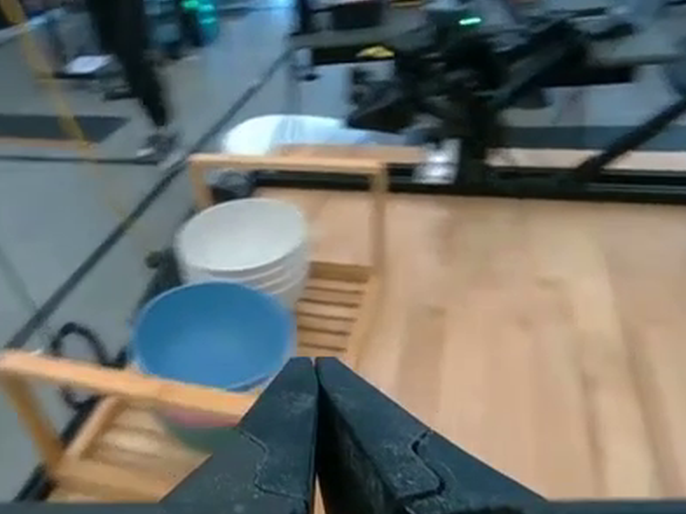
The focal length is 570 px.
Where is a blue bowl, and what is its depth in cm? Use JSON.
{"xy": [217, 329], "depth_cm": 56.7}
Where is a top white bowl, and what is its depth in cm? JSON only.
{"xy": [236, 242], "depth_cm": 70.2}
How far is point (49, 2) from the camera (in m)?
4.493
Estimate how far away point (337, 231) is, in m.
0.869
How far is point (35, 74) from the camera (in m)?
4.758
